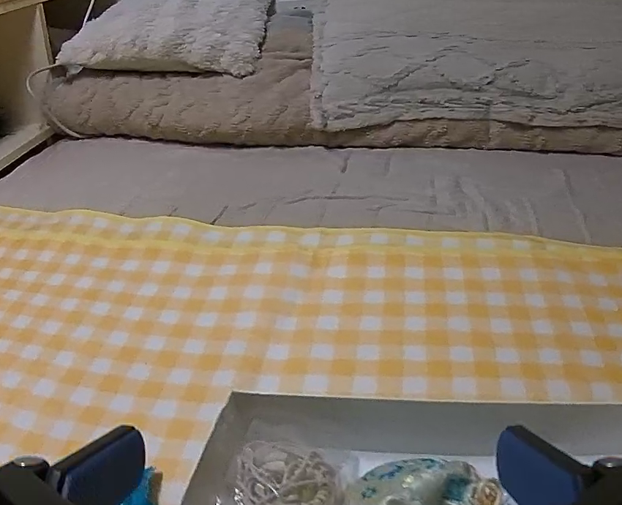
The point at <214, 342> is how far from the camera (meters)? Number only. 0.481
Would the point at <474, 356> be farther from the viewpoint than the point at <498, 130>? no
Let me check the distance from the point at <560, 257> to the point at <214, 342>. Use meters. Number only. 0.371
